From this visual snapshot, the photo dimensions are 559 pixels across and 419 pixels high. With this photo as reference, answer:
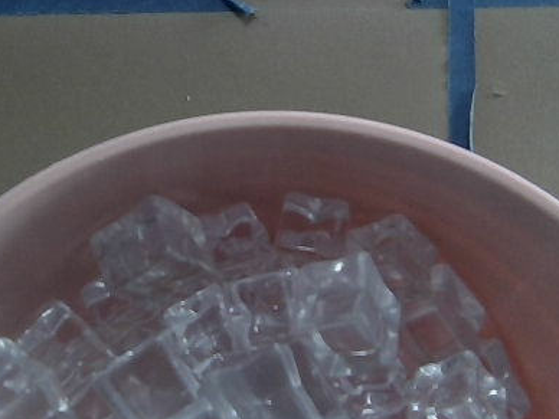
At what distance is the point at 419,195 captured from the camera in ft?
0.544

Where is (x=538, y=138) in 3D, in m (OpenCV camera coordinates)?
(0.093, -0.026, 0.249)

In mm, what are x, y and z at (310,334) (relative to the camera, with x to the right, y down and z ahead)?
(8, 33, 179)

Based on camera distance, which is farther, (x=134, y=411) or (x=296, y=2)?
(x=296, y=2)

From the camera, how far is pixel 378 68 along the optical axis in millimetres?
249

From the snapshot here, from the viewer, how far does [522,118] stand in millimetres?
250

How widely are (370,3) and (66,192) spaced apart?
0.493 ft

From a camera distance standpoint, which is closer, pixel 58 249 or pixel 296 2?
pixel 58 249

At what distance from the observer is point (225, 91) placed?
0.247 metres

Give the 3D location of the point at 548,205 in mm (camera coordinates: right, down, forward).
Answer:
(57, -1, 147)

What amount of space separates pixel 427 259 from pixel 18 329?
115mm

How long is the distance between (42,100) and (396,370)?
160 millimetres

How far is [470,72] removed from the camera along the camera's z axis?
250 millimetres

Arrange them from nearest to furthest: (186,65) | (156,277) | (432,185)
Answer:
(432,185)
(156,277)
(186,65)

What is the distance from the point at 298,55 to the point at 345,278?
0.104 meters

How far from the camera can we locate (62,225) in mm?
163

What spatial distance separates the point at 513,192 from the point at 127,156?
8.4cm

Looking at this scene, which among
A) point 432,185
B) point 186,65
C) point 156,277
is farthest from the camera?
point 186,65

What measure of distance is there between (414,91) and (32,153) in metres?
0.144

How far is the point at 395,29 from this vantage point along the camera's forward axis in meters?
0.251

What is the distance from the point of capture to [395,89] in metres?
0.249

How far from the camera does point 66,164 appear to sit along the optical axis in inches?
5.52
